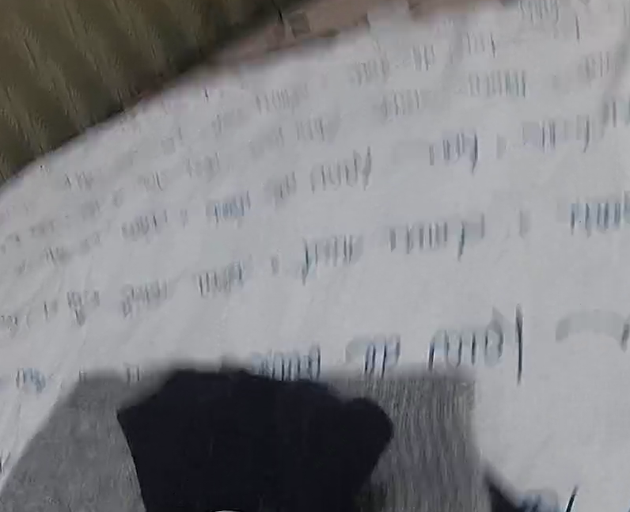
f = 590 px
The spot at <31, 187> is at a depth of 64.6 cm.
The depth of the spot at <232, 253> is 33.3 cm.
The estimated depth of the spot at <234, 178> from the camera is 40.2 cm.
The direct distance between the spot at <601, 153> and the spot at <366, 34> works out to 29.9 cm.
Relative to the camera, the spot at <471, 77> sits at a depth of 36.0 cm.
